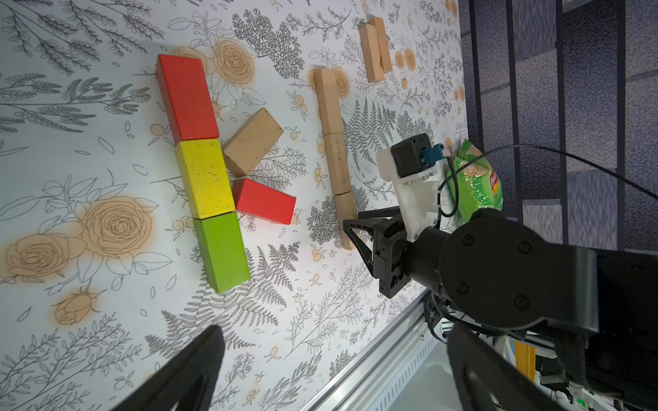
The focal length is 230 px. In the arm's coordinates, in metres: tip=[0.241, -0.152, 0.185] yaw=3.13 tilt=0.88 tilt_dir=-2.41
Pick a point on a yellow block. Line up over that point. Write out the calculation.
Yellow block: at (199, 157)
Spot straight below the gripper: (224, 277)
Offset right in the image ≈ -0.023 m
Offset up in the image ≈ 0.093 m
Image right, in the arm's axes = (cos(yaw), sin(yaw)) = (cos(3.13), sin(3.13)) = (-1.000, 0.012)
Image up, in the arm's axes = (-sin(yaw), cos(yaw)) = (-0.012, -1.000)
Move = offset right · image right + offset up · image up = -0.023 · (-1.000, 0.012) + 0.093 · (-0.012, -1.000) = (0.022, -0.093) m
Goal = tip + move = (0.241, -0.152) + (0.022, -0.093) = (0.263, -0.245) m
Distance to move = √(0.022² + (-0.093)²) = 0.096 m
Already lined up (within 0.02 m)? 0.096 ≥ 0.02, so no
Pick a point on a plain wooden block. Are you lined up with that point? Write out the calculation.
Plain wooden block: at (259, 133)
Spot straight below the gripper: (224, 277)
Offset right in the image ≈ 0.026 m
Offset up in the image ≈ 0.122 m
Image right, in the arm's axes = (cos(yaw), sin(yaw)) = (cos(3.13), sin(3.13)) = (-1.000, 0.012)
Image up, in the arm's axes = (-sin(yaw), cos(yaw)) = (-0.012, -1.000)
Move = offset right · image right + offset up · image up = 0.026 · (-1.000, 0.012) + 0.122 · (-0.012, -1.000) = (-0.027, -0.122) m
Goal = tip + move = (0.241, -0.152) + (-0.027, -0.122) = (0.214, -0.274) m
Distance to move = √((-0.027)² + (-0.122)²) = 0.125 m
Lined up (within 0.02 m)? 0.125 ≥ 0.02, so no
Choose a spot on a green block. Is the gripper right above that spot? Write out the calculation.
Green block: at (218, 230)
Spot straight below the gripper: (224, 277)
Offset right in the image ≈ -0.007 m
Offset up in the image ≈ 0.038 m
Image right, in the arm's axes = (cos(yaw), sin(yaw)) = (cos(3.13), sin(3.13)) = (-1.000, 0.012)
Image up, in the arm's axes = (-sin(yaw), cos(yaw)) = (-0.012, -1.000)
Move = offset right · image right + offset up · image up = -0.007 · (-1.000, 0.012) + 0.038 · (-0.012, -1.000) = (0.007, -0.038) m
Goal = tip + move = (0.241, -0.152) + (0.007, -0.038) = (0.248, -0.190) m
Distance to move = √(0.007² + (-0.038)²) = 0.039 m
Lined up (within 0.02 m)? 0.039 ≥ 0.02, so no
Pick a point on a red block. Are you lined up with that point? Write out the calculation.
Red block: at (179, 72)
Spot straight below the gripper: (224, 277)
Offset right in the image ≈ -0.041 m
Offset up in the image ≈ 0.153 m
Image right, in the arm's axes = (cos(yaw), sin(yaw)) = (cos(3.13), sin(3.13)) = (-1.000, 0.012)
Image up, in the arm's axes = (-sin(yaw), cos(yaw)) = (-0.012, -1.000)
Move = offset right · image right + offset up · image up = -0.041 · (-1.000, 0.012) + 0.153 · (-0.012, -1.000) = (0.039, -0.153) m
Goal = tip + move = (0.241, -0.152) + (0.039, -0.153) = (0.280, -0.305) m
Distance to move = √(0.039² + (-0.153)²) = 0.158 m
Lined up (within 0.02 m)? 0.158 ≥ 0.02, so no
